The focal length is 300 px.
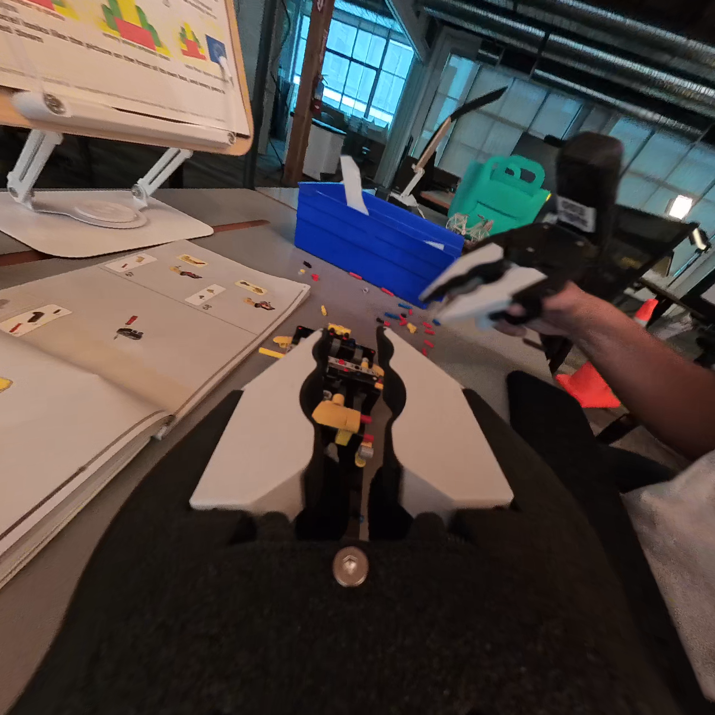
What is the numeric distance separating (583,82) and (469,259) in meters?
6.92

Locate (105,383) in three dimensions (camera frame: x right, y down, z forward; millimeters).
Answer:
(-165, 17, 197)

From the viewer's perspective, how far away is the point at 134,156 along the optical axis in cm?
269.5

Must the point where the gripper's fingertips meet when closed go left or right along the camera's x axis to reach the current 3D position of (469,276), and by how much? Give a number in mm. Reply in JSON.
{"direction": "right", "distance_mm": 114}

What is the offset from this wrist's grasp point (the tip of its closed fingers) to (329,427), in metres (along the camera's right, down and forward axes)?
(-0.018, 0.059, 0.037)

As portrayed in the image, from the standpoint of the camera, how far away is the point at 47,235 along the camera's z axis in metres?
0.32

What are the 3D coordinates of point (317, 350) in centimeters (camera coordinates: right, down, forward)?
(-1.6, -0.3, 11.5)

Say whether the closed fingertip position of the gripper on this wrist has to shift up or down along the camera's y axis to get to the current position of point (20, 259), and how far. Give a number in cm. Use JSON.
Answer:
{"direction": "up", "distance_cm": 7.8}

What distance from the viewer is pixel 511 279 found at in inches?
10.83

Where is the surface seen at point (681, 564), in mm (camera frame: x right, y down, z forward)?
(247, 158, 229)

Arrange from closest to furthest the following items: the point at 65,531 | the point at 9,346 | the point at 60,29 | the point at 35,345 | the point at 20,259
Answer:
the point at 65,531
the point at 9,346
the point at 35,345
the point at 60,29
the point at 20,259

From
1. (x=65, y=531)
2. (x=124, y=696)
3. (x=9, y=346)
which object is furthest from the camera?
(x=9, y=346)

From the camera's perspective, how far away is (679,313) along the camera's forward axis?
3269 mm

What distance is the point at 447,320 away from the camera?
0.27m

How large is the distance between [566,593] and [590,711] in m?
0.01

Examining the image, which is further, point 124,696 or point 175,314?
point 175,314

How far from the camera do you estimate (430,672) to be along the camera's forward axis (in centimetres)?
3.9

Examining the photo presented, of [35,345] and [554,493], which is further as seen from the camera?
[35,345]

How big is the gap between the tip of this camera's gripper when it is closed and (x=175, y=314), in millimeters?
228

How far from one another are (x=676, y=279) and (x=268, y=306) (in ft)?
18.85

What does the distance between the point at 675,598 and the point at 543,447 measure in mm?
128

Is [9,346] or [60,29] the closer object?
[9,346]

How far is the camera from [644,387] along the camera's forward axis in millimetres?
329

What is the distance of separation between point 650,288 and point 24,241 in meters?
4.35

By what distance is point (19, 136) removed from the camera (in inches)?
67.06

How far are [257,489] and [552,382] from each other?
0.52m

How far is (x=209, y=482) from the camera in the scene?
67mm
